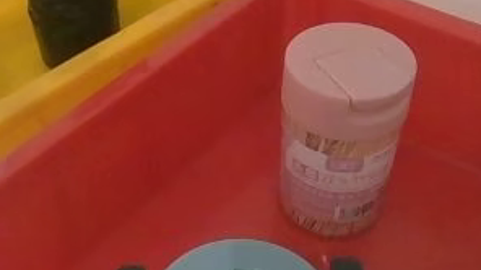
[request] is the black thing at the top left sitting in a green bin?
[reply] no, the bin it's in is yellow
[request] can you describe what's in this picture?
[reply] a small container of thin sticks with a pink lid stands in a red bin, with a yellow bin holding something black beside it and a rounded pale blue-grey shape at the bottom edge.
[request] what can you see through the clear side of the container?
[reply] there are lots of thin, light brown sticks standing upright inside it.
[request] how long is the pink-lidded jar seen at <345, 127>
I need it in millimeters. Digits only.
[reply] 89
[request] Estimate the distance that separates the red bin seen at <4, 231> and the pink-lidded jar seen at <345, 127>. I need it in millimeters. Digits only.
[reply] 128
